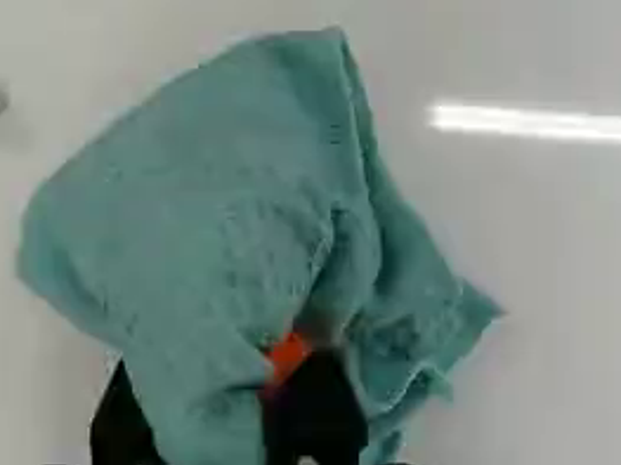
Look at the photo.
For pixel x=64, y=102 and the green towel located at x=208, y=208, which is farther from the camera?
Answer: Pixel x=64, y=102 sits farther back.
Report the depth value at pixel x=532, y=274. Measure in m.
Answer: I'd say 0.23 m.
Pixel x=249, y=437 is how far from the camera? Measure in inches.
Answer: Close to 4 in.
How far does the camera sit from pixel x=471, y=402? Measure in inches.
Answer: 9 in.
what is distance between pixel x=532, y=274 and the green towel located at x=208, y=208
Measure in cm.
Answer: Just about 16 cm.
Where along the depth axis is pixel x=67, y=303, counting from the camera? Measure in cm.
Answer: 12 cm from the camera.
